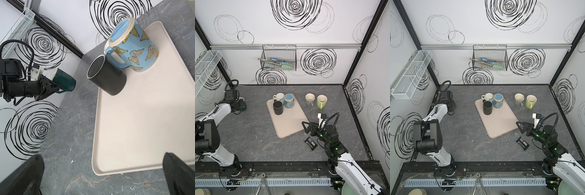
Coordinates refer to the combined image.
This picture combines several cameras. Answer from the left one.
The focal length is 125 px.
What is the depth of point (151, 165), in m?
0.22
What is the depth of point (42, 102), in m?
0.77
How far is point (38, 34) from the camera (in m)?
0.81
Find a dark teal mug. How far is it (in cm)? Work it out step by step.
Location: (65, 82)
Opposite edges: (52, 77), (73, 90)
Apparent size = √((73 − 52)² + (90 − 77)²) = 25 px
True size ≈ 10.9 cm
Depth = focal length × true size / apparent size = 125 × 10.9 / 25 = 54.5 cm
